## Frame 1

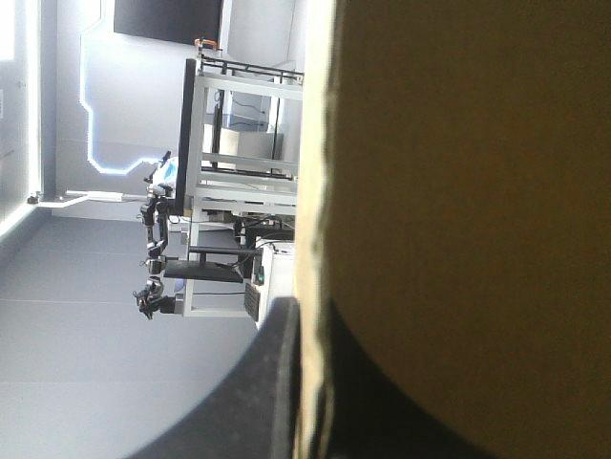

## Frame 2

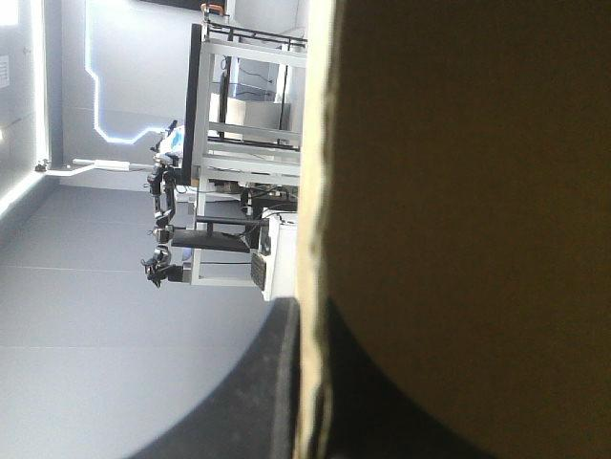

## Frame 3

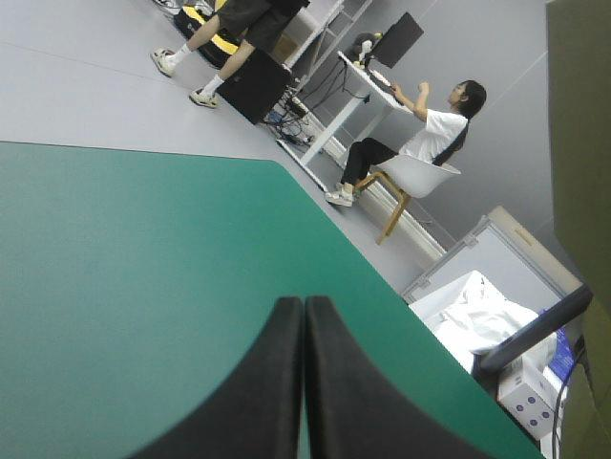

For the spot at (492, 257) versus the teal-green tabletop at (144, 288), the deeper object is the spot at (492, 257).
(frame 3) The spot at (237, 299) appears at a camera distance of 0.5 m.
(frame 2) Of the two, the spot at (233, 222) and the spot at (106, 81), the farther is the spot at (106, 81).
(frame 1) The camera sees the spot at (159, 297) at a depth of 3.0 m.
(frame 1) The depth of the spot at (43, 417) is 2.8 m.
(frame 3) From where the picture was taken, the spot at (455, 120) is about 3.1 m away.
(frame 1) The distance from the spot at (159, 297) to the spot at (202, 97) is 1.4 m.
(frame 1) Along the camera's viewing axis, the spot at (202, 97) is 2.3 m out.
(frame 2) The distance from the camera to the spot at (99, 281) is 3.8 m.
